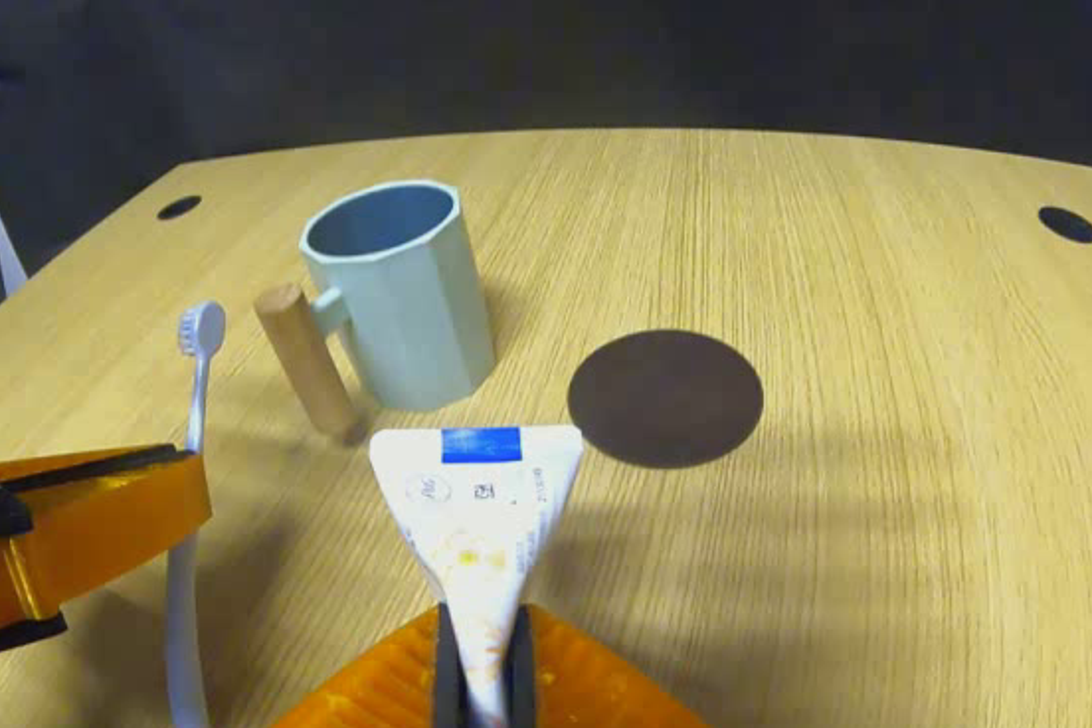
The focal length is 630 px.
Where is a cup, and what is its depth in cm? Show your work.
Position in the image: (366, 275)
Edges: (269, 338), (478, 275)
Size in pixels = √((478 - 269)² + (338 - 275)²) = 218 px
True size ≈ 10.5 cm
Depth = focal length · true size / size in pixels = 630 · 10.5 / 218 = 30.3 cm
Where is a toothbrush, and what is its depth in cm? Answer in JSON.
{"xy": [200, 325], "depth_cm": 23.7}
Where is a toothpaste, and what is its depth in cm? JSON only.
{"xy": [473, 479], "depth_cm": 14.7}
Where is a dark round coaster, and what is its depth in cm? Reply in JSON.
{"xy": [667, 394], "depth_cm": 30.5}
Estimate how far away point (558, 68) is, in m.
0.511
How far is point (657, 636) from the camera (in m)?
0.212
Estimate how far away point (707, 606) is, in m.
0.217
